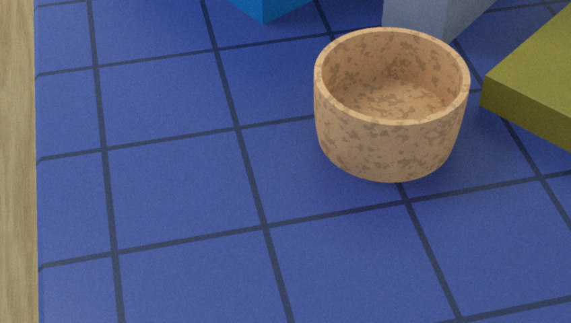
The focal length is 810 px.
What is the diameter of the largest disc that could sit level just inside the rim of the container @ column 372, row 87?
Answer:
46 millimetres
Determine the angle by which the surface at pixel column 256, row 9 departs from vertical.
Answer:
0 deg
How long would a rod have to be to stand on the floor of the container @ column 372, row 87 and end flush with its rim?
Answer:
20 millimetres
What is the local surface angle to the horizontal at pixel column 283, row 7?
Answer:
90 deg
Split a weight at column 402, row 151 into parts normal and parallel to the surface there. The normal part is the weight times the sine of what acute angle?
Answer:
2 deg
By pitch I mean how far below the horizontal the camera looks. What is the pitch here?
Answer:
45 deg
